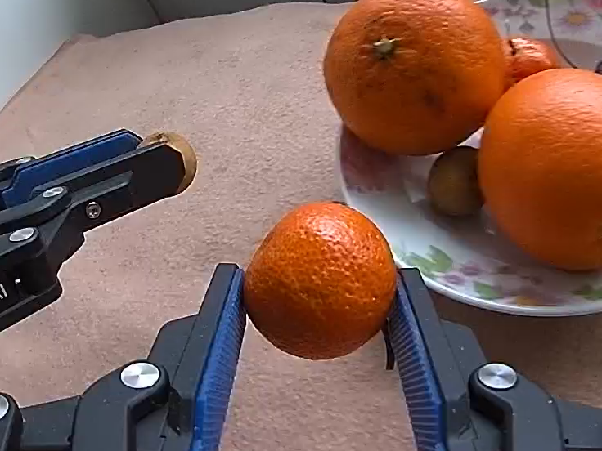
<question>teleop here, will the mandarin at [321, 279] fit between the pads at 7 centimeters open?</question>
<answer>Yes.</answer>
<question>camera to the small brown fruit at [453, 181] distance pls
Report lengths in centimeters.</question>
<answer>Roughly 18.9 centimeters.</answer>
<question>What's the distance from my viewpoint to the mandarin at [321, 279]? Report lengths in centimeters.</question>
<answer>Roughly 10.1 centimeters.</answer>
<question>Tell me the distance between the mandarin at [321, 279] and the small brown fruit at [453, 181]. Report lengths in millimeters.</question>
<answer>Roughly 104 millimeters.</answer>
